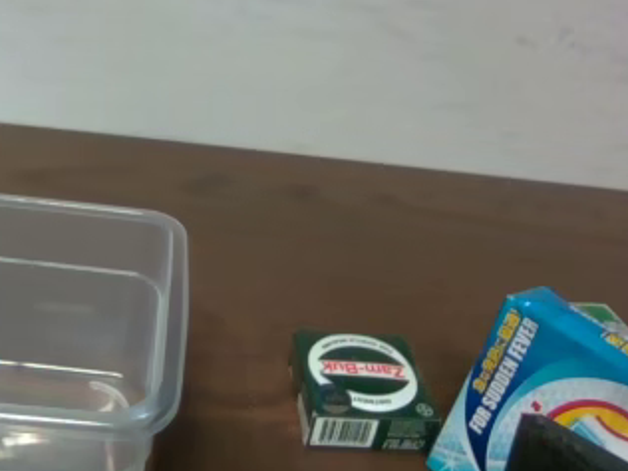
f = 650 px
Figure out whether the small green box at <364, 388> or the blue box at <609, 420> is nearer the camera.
blue box
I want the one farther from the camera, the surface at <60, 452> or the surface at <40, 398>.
surface at <40, 398>
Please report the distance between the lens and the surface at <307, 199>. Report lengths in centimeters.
54.8
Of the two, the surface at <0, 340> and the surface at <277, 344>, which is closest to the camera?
surface at <0, 340>
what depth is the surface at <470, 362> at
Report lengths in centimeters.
40.6
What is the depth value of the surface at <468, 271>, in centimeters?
49.9
